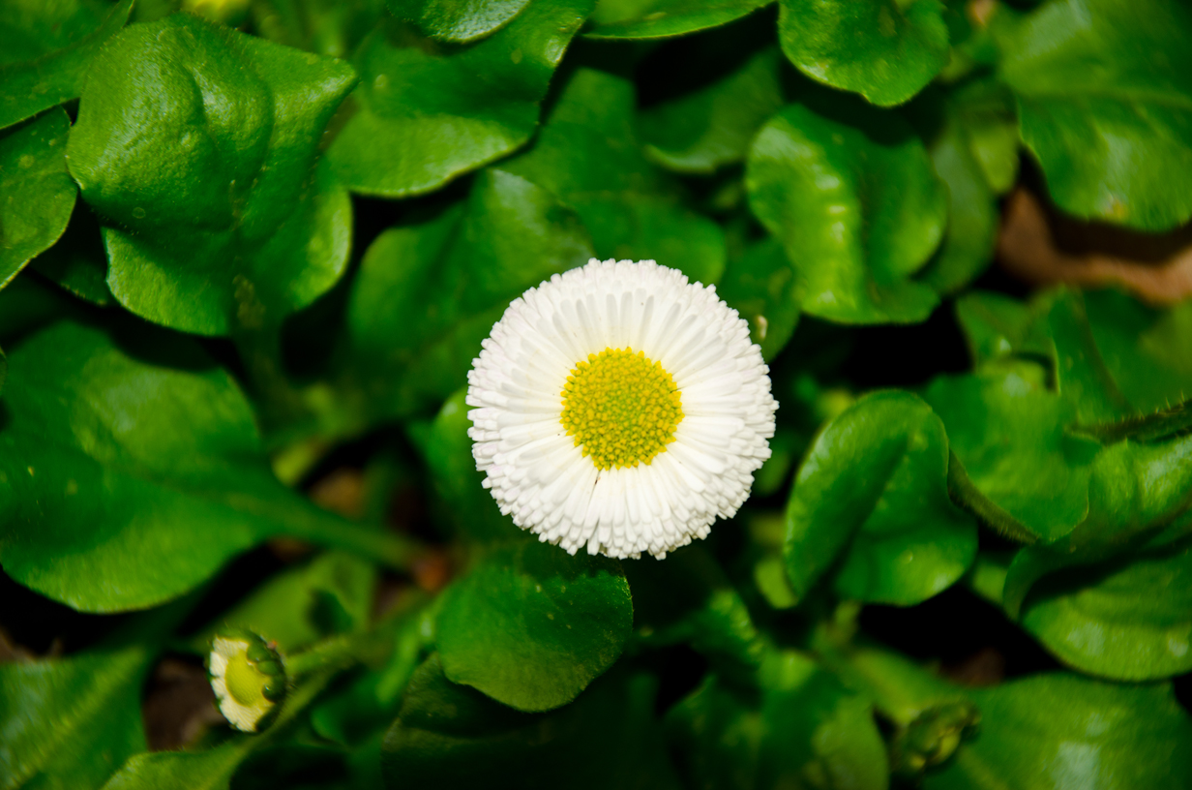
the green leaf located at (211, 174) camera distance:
146 millimeters
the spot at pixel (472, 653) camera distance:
144 millimeters
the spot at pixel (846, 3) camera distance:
149 millimeters
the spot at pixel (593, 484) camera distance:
132 millimeters
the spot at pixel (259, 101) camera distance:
146 millimeters
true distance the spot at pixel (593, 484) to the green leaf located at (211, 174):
57 millimeters
